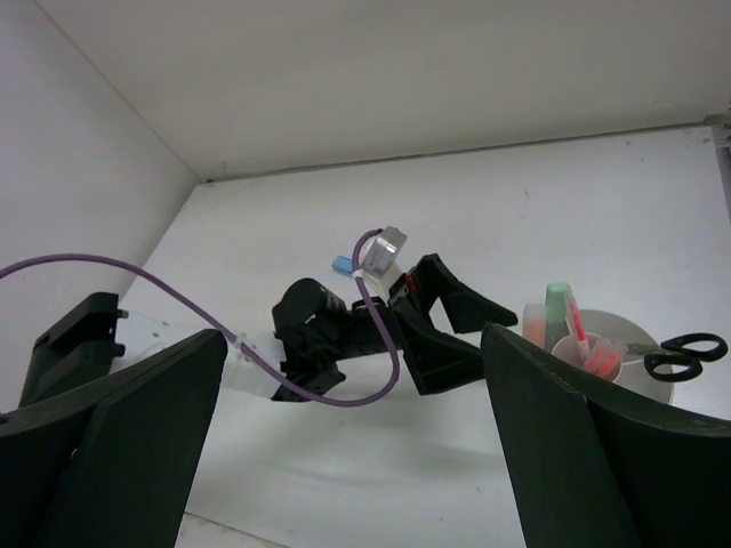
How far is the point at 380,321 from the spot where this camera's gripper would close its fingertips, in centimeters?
27.8

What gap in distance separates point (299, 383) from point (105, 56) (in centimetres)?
88.5

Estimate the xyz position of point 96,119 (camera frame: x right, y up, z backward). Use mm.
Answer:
(-599, 349, -986)

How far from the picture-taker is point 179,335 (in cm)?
44.9

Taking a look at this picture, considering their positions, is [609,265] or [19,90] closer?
[609,265]

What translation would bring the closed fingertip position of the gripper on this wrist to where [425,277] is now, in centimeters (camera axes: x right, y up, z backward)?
(6.8, 1.8, -34.6)

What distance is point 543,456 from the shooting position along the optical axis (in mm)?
98

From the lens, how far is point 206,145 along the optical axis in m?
1.098

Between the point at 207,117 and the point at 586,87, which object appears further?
the point at 207,117

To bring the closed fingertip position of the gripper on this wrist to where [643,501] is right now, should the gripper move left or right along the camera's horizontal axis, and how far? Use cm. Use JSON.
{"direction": "right", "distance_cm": 4.4}

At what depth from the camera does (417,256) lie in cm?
74.7

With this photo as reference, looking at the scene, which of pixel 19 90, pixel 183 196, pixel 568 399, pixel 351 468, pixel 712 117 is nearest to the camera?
pixel 568 399

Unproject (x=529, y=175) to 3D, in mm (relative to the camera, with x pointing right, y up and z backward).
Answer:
(274, 173, -763)

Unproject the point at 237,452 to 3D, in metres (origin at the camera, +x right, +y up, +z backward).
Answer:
(-0.189, -0.254, -0.651)

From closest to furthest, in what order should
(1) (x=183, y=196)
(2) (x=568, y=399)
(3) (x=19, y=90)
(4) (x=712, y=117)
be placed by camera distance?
(2) (x=568, y=399), (4) (x=712, y=117), (3) (x=19, y=90), (1) (x=183, y=196)

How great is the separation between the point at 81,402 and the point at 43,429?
1.7 cm

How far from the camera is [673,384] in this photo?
1.350ft

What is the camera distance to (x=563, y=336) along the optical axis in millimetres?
481

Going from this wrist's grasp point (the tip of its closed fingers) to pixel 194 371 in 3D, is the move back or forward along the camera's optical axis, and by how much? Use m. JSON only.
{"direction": "back", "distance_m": 0.025}

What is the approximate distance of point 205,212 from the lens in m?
1.076

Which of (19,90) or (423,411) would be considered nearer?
(423,411)

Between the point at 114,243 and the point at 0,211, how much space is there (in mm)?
225

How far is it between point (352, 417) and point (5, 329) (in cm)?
68.5

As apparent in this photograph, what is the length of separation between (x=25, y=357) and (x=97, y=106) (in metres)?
0.552

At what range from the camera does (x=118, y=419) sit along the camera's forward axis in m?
0.087

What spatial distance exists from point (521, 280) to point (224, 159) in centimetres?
80.2

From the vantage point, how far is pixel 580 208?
68.4cm
